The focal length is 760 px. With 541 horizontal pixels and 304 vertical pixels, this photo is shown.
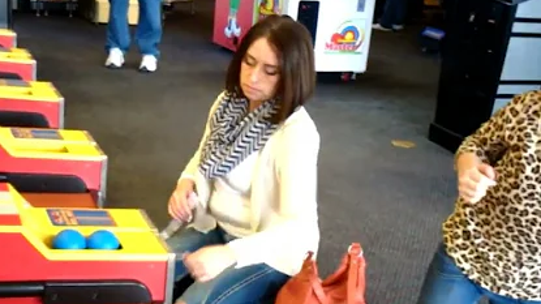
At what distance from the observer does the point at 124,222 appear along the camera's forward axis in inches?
46.3

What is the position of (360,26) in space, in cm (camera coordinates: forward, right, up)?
(557, 65, 91)

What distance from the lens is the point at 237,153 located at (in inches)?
78.8

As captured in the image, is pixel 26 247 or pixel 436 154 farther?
pixel 436 154

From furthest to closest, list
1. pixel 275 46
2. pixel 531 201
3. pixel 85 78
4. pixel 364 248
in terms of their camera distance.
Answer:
pixel 85 78
pixel 364 248
pixel 275 46
pixel 531 201

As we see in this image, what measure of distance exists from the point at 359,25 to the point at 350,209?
2595mm

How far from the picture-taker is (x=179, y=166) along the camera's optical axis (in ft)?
11.5

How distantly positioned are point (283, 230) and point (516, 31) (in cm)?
252

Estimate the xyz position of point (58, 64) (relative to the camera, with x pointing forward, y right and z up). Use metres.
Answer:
(5.26, -1.49, 0.61)

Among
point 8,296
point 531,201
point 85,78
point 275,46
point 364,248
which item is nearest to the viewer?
point 8,296

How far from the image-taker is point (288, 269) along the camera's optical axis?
210 centimetres

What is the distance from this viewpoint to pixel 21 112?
71.8 inches

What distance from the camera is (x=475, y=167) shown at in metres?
1.36

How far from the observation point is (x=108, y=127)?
156 inches

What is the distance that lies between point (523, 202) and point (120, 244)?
76 centimetres

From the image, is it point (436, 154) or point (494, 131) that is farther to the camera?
point (436, 154)

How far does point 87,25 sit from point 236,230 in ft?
17.6

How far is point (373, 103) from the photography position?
17.0 ft

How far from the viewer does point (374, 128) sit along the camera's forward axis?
458 centimetres

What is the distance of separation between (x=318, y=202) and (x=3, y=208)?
2291 millimetres

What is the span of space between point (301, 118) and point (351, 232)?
1.15 meters

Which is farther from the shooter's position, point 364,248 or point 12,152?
point 364,248

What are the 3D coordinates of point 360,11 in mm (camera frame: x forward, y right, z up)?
(5545, 645, 1014)
